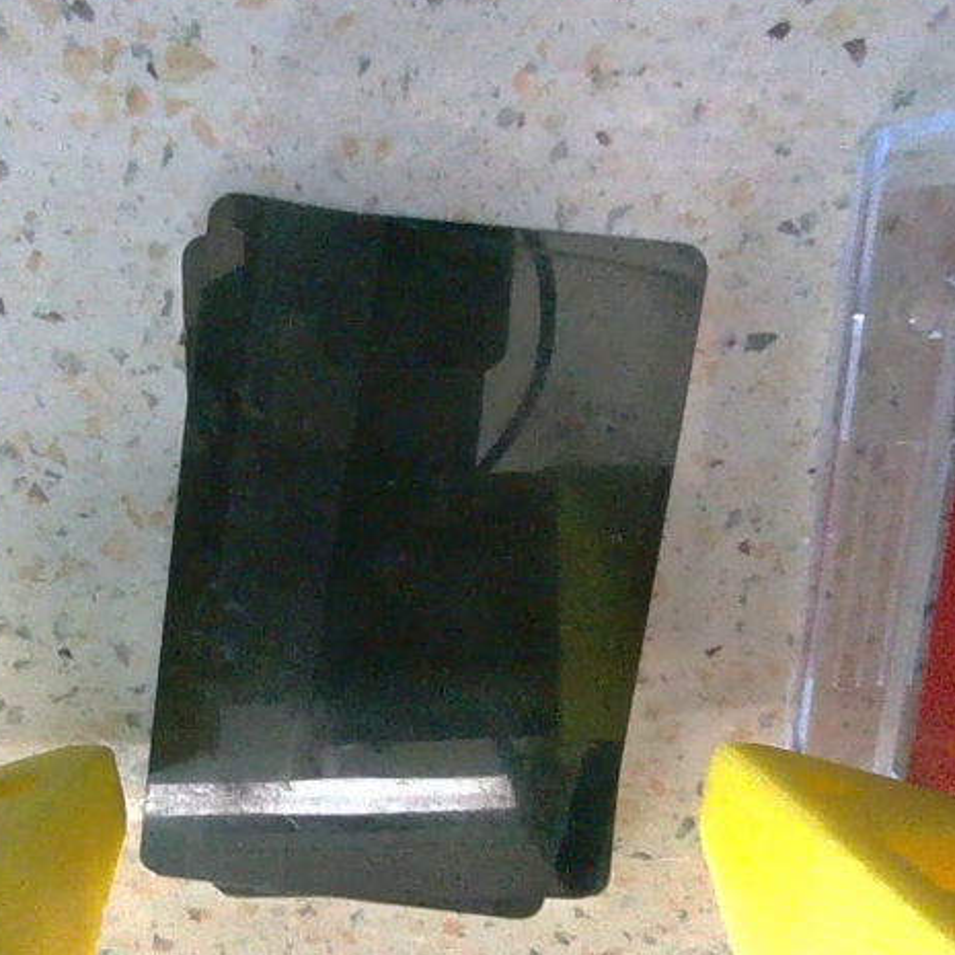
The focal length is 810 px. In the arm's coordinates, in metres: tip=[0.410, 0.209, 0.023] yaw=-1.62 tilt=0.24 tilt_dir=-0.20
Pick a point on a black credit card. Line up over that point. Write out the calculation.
Black credit card: at (426, 602)
Going straight down, the gripper lands at: (407, 739)
Gap right in the image: about 0.002 m
Gap up in the image: about 0.019 m
Image right, in the arm's axes = (cos(yaw), sin(yaw)) = (cos(-1.62), sin(-1.62)) = (-0.049, -0.999)
Image up, in the arm's axes = (-sin(yaw), cos(yaw)) = (0.999, -0.049)
Move = gap right * image right + gap up * image up = 0.002 * (-0.049, -0.999) + 0.019 * (0.999, -0.049) = (0.019, -0.003) m
New position = tip + move = (0.410, 0.209) + (0.019, -0.003) = (0.429, 0.206) m
Length of the move = sqrt(0.019^2 + (-0.003)^2) = 0.019 m
Lined up to begin with (within 0.02 m)? 0.019 < 0.02, so yes
